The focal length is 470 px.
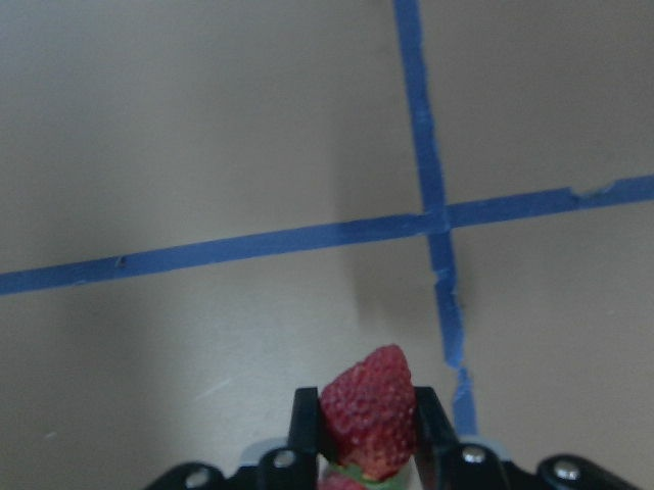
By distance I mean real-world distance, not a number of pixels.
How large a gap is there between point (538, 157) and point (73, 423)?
232 millimetres

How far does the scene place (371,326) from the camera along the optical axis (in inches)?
7.83

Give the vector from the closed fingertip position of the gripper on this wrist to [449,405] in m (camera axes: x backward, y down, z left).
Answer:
(-0.038, 0.009, -0.038)

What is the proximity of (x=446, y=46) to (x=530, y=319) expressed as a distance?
0.115 metres

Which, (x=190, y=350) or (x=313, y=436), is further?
(x=190, y=350)

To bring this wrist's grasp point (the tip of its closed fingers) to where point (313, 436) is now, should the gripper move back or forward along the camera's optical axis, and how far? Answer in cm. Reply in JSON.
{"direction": "back", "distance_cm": 3.4}

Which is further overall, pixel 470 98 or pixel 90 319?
pixel 90 319

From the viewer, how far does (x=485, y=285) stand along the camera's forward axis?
193 millimetres

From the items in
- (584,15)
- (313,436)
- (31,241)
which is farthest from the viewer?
(31,241)

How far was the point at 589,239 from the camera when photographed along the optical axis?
188 mm

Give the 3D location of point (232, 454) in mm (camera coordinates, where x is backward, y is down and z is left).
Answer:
(-209, 92, 42)

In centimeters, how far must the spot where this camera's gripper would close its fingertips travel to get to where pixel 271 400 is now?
5.9

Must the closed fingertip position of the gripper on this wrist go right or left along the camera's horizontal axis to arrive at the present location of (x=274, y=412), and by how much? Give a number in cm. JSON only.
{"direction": "left", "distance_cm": 3.6}

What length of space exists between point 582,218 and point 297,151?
0.117 meters

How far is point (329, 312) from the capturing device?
0.200 m

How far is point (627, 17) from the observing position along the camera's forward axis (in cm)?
18.0

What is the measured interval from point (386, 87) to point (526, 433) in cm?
15.4

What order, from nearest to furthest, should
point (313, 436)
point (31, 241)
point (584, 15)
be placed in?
point (313, 436) → point (584, 15) → point (31, 241)

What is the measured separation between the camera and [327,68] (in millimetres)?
192

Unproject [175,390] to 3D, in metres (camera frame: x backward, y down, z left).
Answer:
(-0.209, 0.064, 0.068)

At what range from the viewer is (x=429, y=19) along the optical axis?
187 mm

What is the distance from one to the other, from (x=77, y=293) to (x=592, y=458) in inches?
9.09

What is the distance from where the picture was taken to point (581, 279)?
0.190 m

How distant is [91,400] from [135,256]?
70mm

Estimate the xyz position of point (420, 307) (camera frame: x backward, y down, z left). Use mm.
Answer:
(-196, 25, -38)

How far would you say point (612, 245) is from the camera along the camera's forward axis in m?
0.187

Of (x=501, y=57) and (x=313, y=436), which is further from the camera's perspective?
(x=501, y=57)
